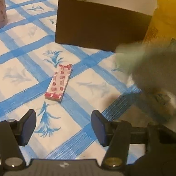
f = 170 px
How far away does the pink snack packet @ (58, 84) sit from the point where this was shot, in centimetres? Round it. 31 centimetres
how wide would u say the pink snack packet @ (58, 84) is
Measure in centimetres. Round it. 3 centimetres
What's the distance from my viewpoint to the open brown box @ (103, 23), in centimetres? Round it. 36 centimetres
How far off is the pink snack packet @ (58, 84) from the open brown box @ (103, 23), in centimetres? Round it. 17 centimetres
